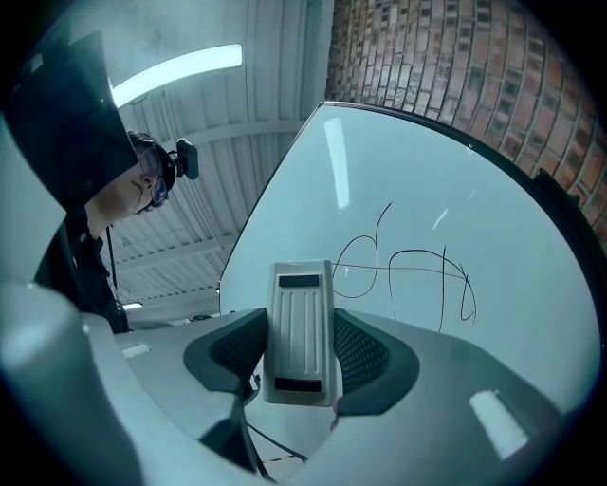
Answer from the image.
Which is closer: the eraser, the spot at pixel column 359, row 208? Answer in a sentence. The eraser is nearer.
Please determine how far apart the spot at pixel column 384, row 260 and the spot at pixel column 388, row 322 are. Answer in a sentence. It comes to 13.2 cm.
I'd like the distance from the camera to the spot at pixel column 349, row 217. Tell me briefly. Looks like 23.5 cm.
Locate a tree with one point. No tree in view, so I can't say.
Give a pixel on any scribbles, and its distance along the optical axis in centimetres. column 404, row 274, 15.7 cm
